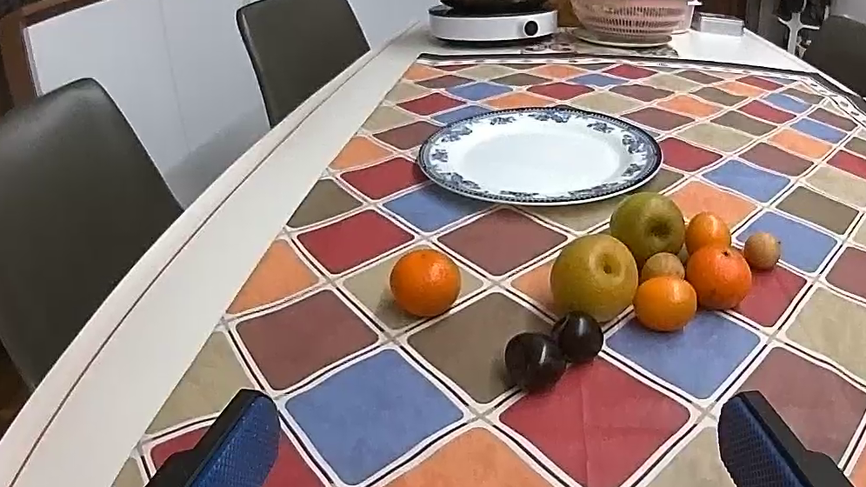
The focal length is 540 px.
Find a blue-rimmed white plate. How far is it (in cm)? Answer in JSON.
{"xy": [527, 156], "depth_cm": 48.6}
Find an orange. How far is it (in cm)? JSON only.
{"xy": [425, 282], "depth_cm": 28.9}
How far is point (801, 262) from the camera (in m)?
0.336
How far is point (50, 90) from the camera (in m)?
0.651
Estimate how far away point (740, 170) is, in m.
0.467
